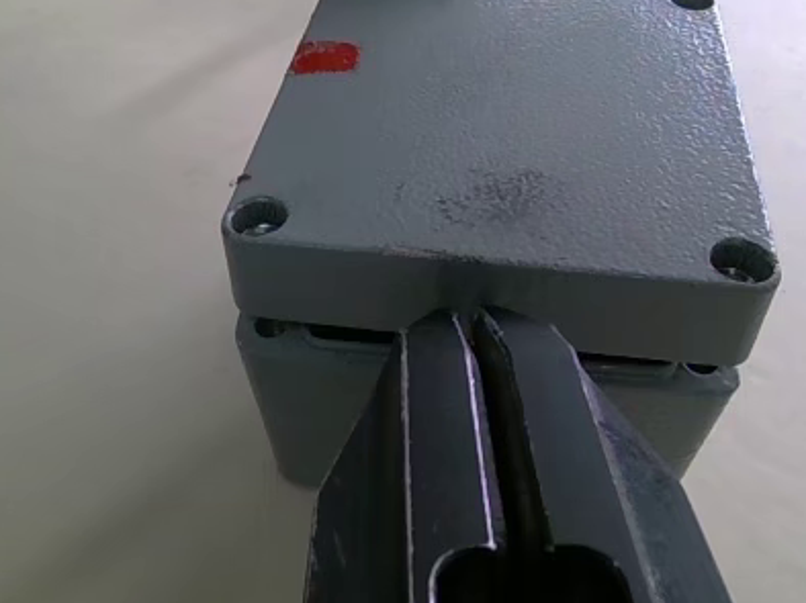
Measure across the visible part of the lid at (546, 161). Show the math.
Physical size: about 6.7 cm
Opposite edges: (262, 132), (756, 184)
Size in pixels = sqrt((756 - 262)^2 + (184 - 132)^2) = 497 px
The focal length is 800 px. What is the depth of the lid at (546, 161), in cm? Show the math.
Distance = focal length * physical size / size in pixels = 800 * 6.7 / 497 = 10.8 cm
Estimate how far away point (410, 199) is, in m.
0.102
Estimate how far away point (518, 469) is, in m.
0.066
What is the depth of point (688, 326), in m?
0.095
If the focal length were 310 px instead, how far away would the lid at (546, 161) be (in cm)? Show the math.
Distance = focal length * physical size / size in pixels = 310 * 6.7 / 497 = 4.2 cm
